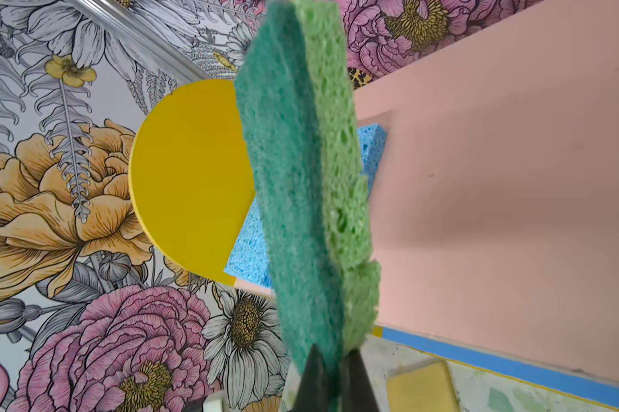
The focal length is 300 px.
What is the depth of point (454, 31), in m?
0.480
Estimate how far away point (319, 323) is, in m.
0.085
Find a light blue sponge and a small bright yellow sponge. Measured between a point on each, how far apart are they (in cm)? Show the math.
Light blue sponge: at (249, 256), depth ≈ 27.5 cm
Small bright yellow sponge: at (421, 393), depth ≈ 49.8 cm
Offset in the image plane ≈ 34.4 cm
Depth offset = 49.8 - 27.5 = 22.3 cm
Total distance = √(offset in the image plane² + depth offset²) = √(34.4² + 22.3²) = 41.0 cm
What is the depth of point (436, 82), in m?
0.228
